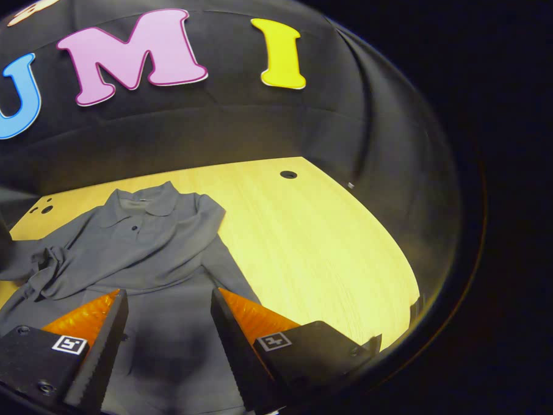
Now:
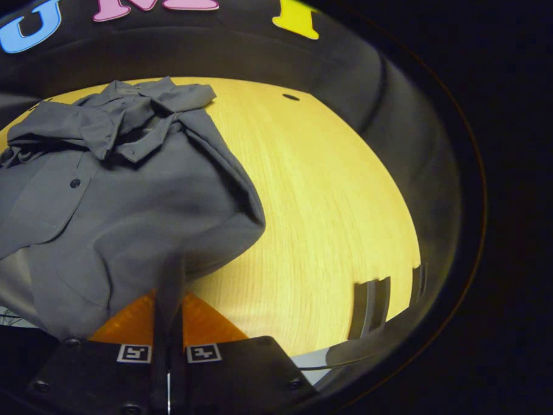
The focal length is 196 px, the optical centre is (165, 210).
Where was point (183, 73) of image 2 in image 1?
[181, 166]
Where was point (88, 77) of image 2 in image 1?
[86, 175]
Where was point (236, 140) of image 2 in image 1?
[259, 272]
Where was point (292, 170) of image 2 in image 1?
[311, 291]
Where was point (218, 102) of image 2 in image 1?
[228, 212]
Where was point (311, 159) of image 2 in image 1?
[326, 268]
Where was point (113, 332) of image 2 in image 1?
on the gripper
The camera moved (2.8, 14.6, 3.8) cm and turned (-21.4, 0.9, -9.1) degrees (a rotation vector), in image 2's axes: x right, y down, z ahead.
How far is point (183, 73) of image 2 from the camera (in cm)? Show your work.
Same point in image 1: (181, 166)
Lens distortion: too large to triangulate
Depth ≈ 52.3 cm
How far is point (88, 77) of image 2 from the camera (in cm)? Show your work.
Same point in image 1: (86, 175)
Lens distortion: too large to triangulate
Depth ≈ 54.4 cm
